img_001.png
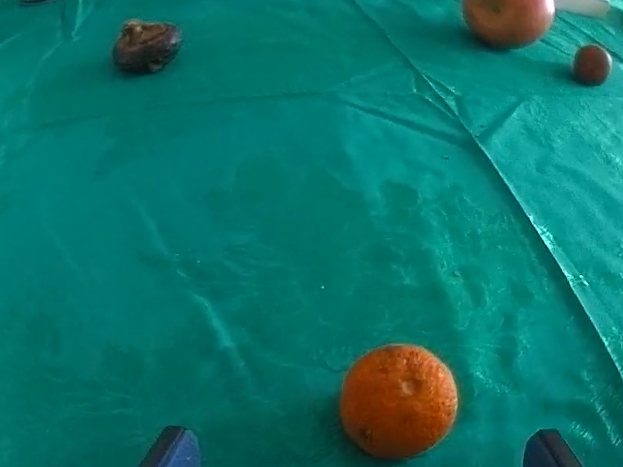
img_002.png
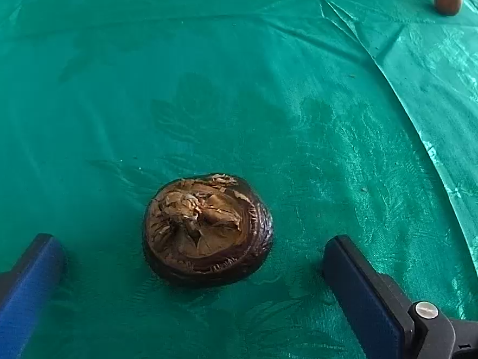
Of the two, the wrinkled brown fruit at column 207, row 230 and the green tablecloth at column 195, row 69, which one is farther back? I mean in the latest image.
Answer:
the green tablecloth
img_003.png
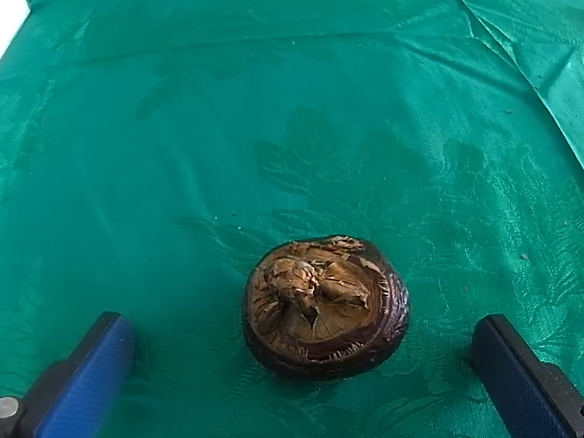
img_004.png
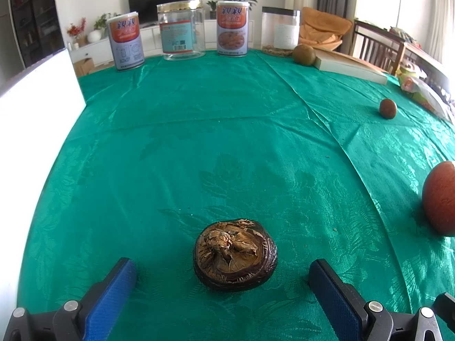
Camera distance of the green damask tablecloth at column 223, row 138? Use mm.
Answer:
181 mm
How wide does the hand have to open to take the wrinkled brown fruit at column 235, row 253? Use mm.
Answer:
40 mm
